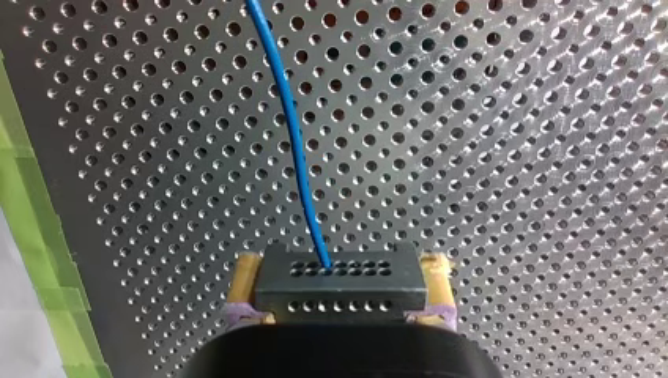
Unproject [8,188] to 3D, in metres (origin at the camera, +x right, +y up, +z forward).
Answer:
(-0.244, 0.010, 0.354)

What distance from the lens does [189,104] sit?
0.323 meters

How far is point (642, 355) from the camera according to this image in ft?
1.396

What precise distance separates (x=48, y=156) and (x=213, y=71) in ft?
0.466

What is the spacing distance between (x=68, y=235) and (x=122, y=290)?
0.063 metres

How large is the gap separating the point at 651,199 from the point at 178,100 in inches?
13.54

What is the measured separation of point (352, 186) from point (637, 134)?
0.197 m

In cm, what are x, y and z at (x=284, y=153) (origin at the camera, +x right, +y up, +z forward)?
(-3.7, 3.5, 33.7)

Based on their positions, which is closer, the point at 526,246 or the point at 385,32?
the point at 385,32

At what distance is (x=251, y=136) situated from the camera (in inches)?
13.07

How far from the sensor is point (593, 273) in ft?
1.263

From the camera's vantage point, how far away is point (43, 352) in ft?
1.433

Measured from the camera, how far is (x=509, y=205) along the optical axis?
35.7 cm

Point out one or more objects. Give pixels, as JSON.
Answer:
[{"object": "blue cable", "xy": [293, 137]}, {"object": "black connector", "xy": [339, 287]}]

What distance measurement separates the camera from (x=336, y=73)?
1.011 ft

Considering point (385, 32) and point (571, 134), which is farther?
point (571, 134)

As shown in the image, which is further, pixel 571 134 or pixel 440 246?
pixel 440 246

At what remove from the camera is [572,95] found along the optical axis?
0.310 m
